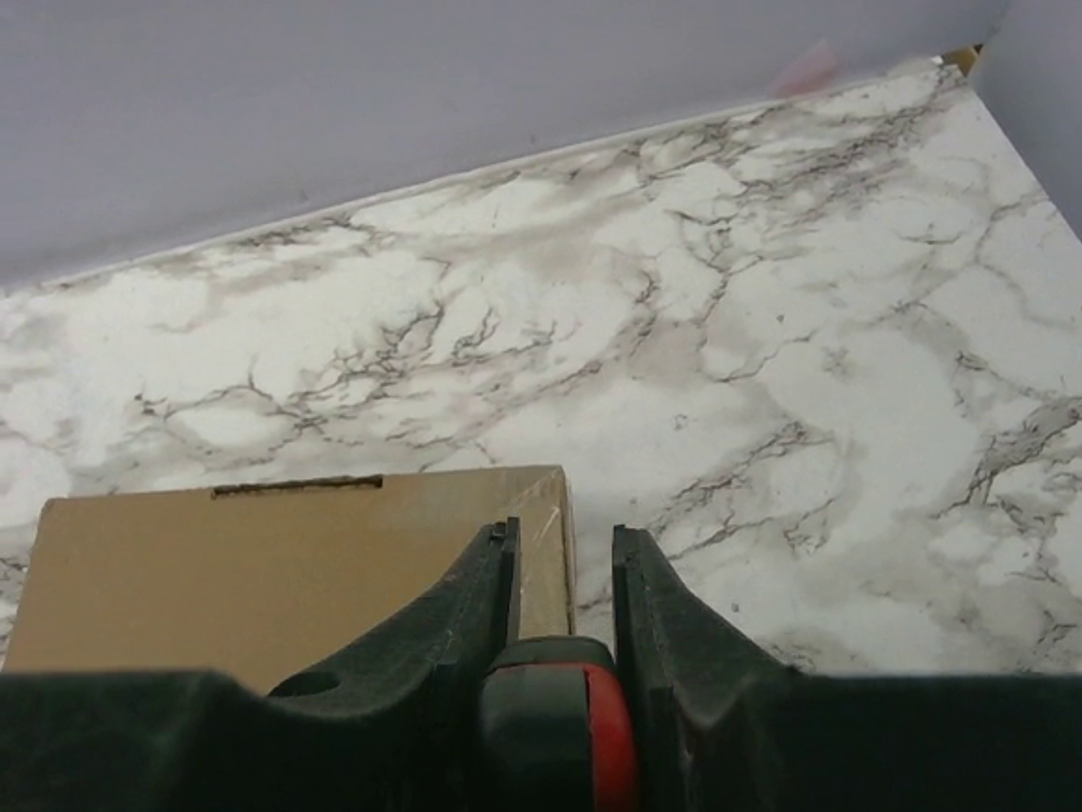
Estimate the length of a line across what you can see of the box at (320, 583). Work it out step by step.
Actual size ≈ 18.2 cm
Edge pixels: (18, 605), (571, 566)
Apparent size = √((571 − 18)² + (605 − 566)²) = 554 px
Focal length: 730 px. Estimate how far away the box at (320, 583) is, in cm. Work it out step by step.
Depth = focal length × actual size ÷ apparent size = 730 × 18.2 ÷ 554 = 24.0 cm
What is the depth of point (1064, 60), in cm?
37.4
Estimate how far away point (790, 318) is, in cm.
34.6
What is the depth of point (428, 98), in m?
0.353
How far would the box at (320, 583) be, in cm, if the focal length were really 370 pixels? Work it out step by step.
Depth = focal length × actual size ÷ apparent size = 370 × 18.2 ÷ 554 = 12.2 cm
